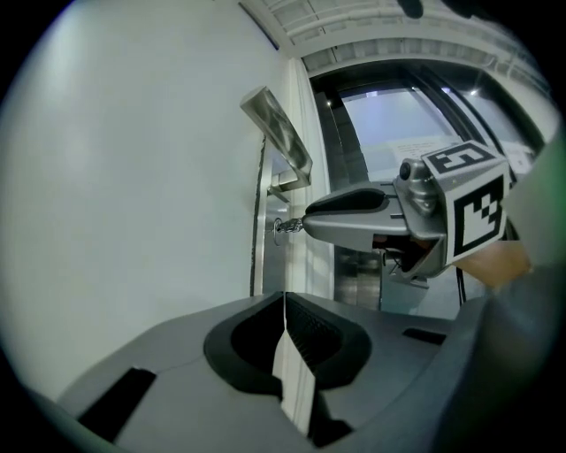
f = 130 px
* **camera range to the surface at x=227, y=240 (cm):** 12.2
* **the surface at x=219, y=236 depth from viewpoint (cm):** 11.4
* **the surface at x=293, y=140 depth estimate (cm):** 11.3
